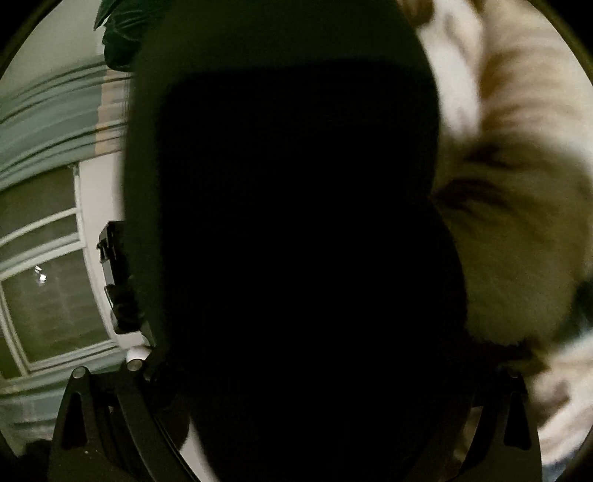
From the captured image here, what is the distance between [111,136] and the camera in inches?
40.66

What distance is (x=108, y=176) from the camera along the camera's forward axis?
118.0 cm

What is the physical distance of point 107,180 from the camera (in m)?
1.181

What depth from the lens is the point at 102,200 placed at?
117.9 cm

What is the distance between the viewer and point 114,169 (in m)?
1.188
